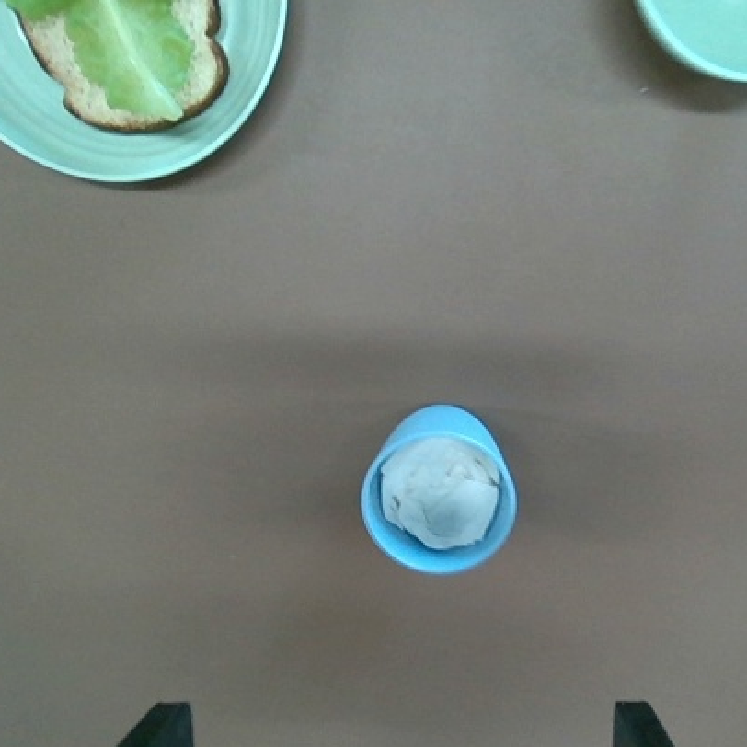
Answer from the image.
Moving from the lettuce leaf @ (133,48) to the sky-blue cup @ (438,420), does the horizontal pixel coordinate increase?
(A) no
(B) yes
(B)
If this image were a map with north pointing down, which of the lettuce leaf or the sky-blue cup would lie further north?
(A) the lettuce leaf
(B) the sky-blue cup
(B)
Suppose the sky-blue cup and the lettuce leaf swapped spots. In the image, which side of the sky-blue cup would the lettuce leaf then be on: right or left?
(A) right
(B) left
(A)
